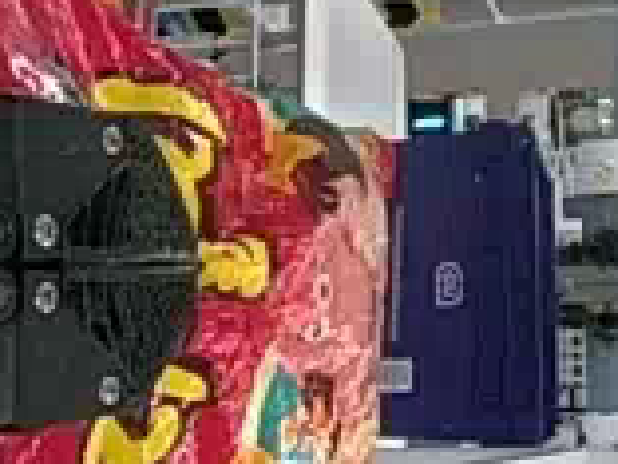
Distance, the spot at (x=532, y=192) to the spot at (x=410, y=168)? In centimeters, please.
It comes to 21.1 cm.
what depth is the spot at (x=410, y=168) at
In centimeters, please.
It's roughly 142.9 cm from the lens.
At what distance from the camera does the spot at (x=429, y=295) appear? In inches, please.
The camera is 53.6 in from the spot at (x=429, y=295).
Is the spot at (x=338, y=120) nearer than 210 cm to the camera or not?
yes
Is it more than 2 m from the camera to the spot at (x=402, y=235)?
no
